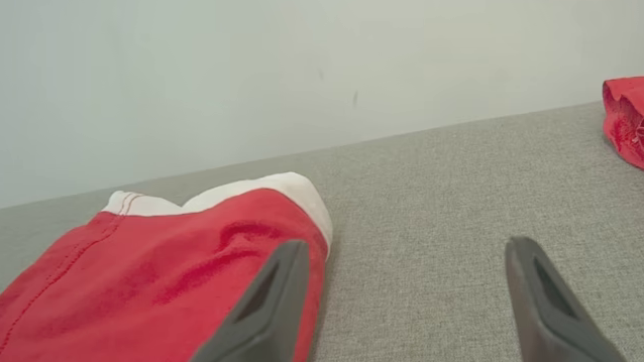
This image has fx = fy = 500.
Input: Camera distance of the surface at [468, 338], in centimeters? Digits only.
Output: 21.2
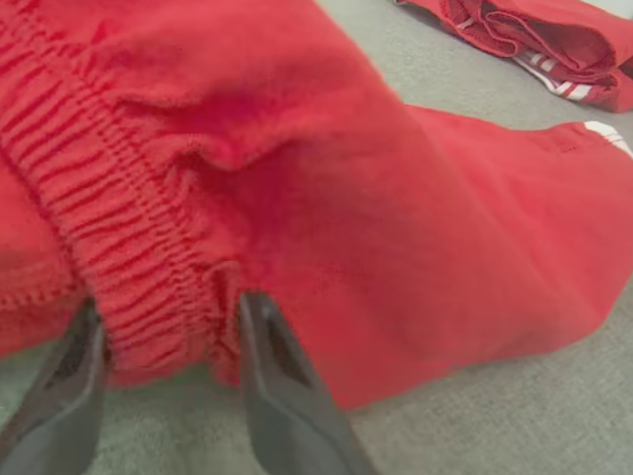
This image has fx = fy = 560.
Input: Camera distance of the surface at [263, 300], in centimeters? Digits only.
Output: 10.9
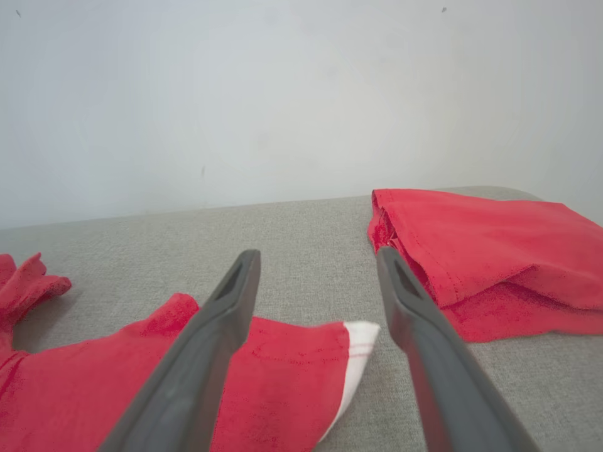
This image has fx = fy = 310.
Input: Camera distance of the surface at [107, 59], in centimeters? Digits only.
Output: 47.0
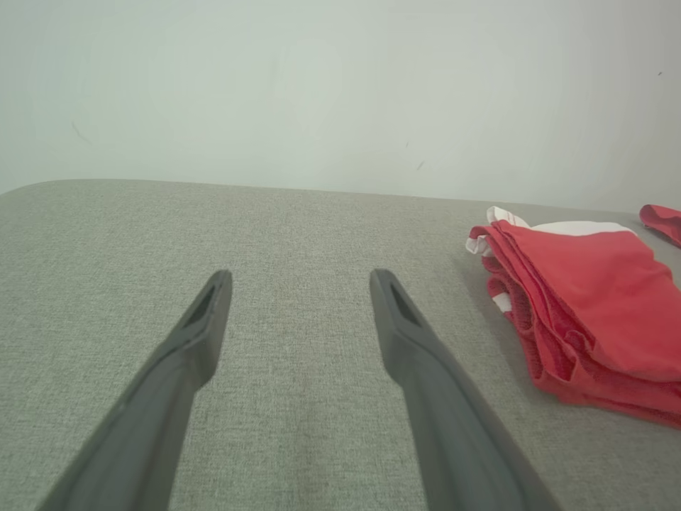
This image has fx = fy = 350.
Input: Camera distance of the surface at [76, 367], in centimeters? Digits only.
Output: 17.9
